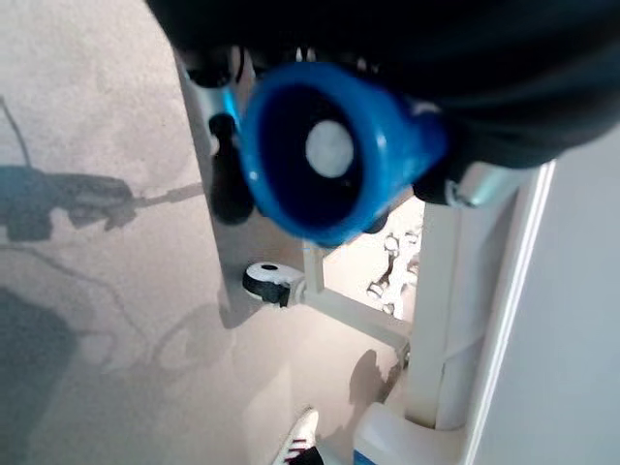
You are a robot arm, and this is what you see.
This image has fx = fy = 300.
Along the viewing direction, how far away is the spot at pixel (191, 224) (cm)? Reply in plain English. The spot at pixel (191, 224) sits 59.4 centimetres from the camera.
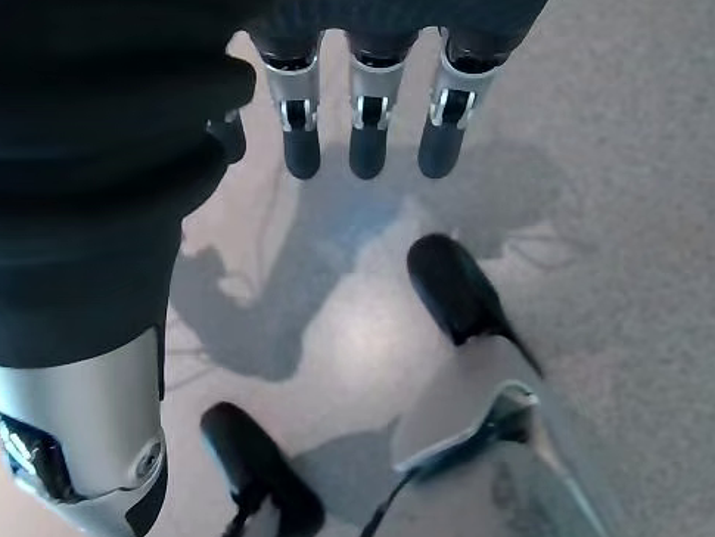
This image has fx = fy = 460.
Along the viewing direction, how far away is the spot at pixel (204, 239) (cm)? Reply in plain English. The spot at pixel (204, 239) sits 60.2 centimetres from the camera.
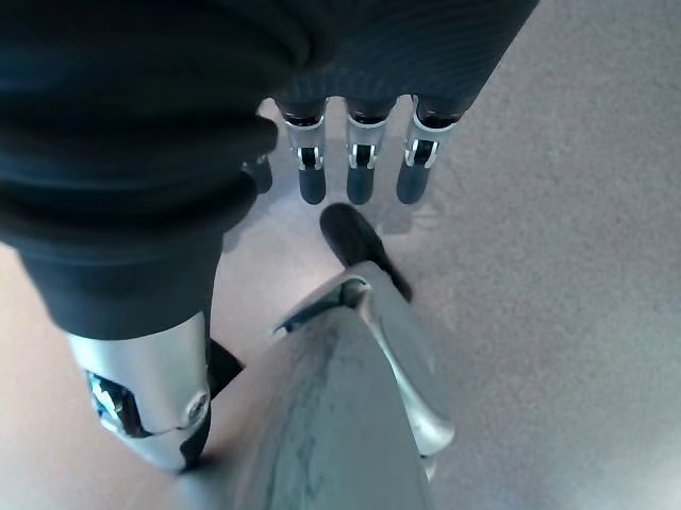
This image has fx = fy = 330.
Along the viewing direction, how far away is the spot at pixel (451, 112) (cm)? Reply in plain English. The spot at pixel (451, 112) sits 12.2 centimetres from the camera.
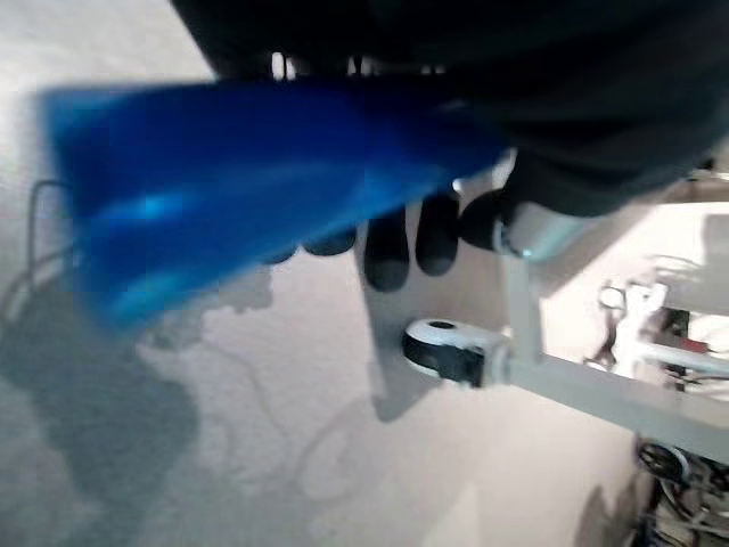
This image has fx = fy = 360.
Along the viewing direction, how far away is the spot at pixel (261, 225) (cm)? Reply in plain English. The spot at pixel (261, 225) sits 7.1 centimetres from the camera.
